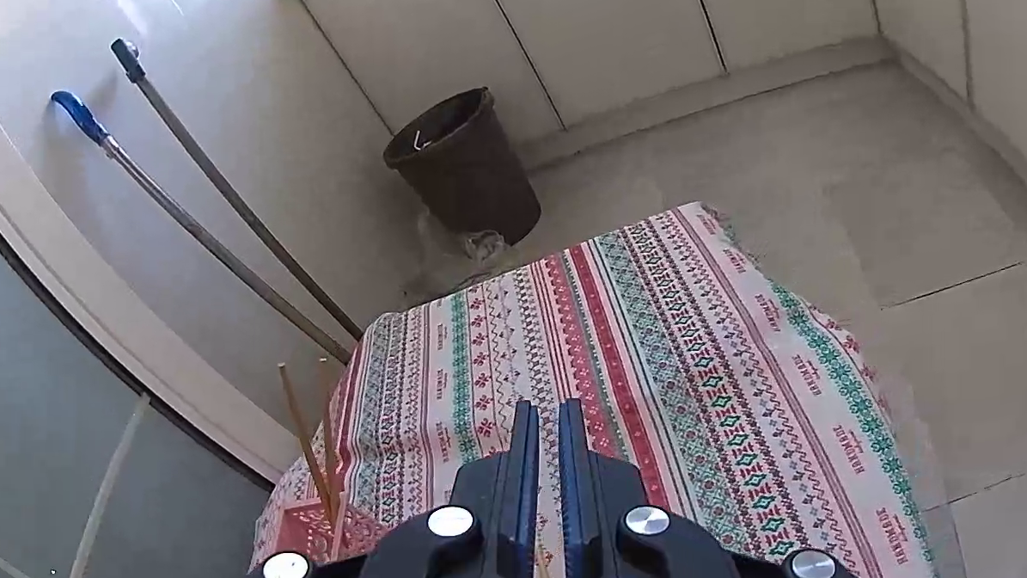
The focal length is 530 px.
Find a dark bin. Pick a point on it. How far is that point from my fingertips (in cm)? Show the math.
Where the fingertips would meet: at (553, 435), depth ≈ 12.9 cm
Dark bin: at (455, 153), depth ≈ 98.6 cm
Forward = object depth - fingertip depth = 98.6 - 12.9 = 85.7 cm
Right of the fingertips ≈ -18.1 cm
Down from the fingertips ≈ -29.7 cm
Total distance = √(forward² + right² + down²) = √(85.7² + (-18.1)² + (-29.7)²) = 92.5 cm
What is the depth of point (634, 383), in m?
0.422
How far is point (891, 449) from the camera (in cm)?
29.6
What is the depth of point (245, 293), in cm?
72.1
